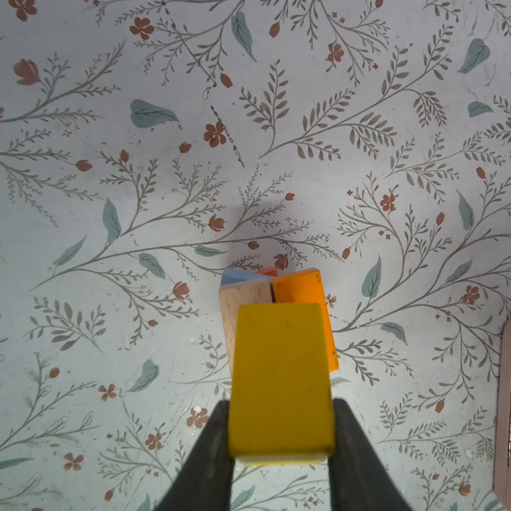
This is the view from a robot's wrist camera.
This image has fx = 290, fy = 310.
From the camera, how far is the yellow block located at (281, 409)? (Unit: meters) 0.081 meters
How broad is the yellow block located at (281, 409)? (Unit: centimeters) 2.9 centimeters
